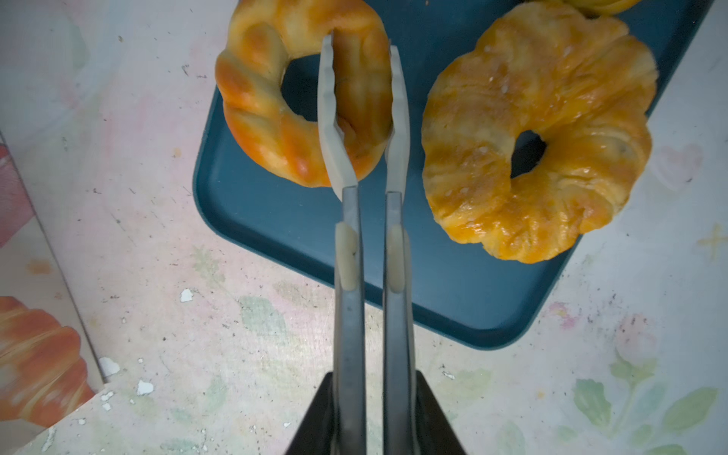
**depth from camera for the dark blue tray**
I'd estimate 0.205 meters.

